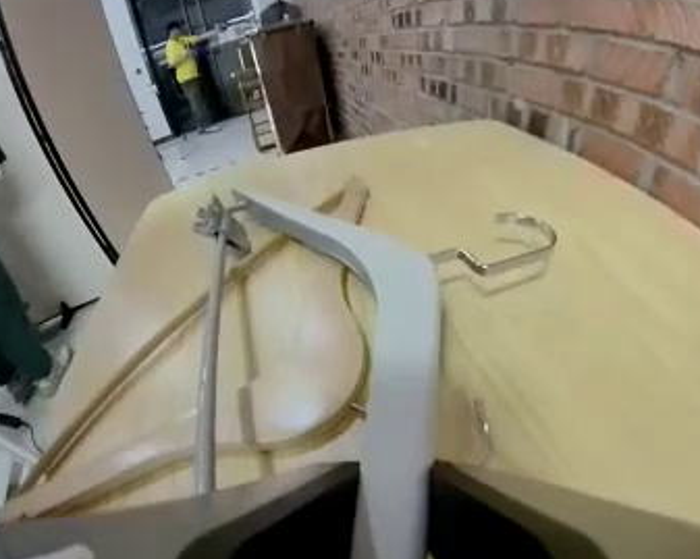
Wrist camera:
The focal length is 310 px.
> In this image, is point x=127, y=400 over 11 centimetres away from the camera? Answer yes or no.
Yes
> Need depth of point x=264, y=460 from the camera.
Roughly 14.3 centimetres
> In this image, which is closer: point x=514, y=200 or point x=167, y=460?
Point x=167, y=460
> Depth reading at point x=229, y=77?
Roughly 365.3 centimetres
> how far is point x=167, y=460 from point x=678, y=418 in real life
Roughly 28.2 centimetres
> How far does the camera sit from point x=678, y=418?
Roughly 10.4 centimetres
